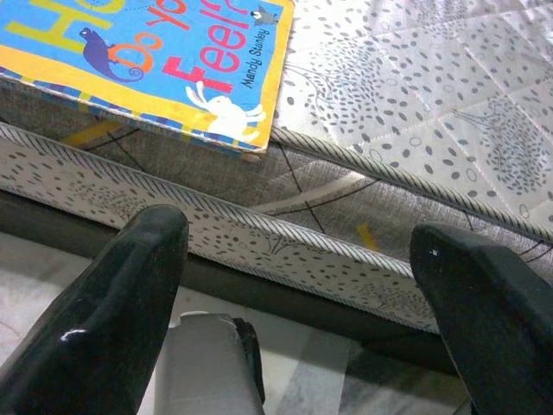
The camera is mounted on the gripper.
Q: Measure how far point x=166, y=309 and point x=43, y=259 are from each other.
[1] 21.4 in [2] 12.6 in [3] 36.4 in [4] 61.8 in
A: 1
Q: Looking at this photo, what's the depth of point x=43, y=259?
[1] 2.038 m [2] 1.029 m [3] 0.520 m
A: 3
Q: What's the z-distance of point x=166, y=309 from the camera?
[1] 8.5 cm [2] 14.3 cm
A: 1
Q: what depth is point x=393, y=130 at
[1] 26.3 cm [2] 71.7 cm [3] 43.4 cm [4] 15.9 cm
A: 1
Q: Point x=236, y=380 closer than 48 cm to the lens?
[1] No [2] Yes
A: 2
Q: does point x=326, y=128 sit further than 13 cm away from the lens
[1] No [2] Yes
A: 2
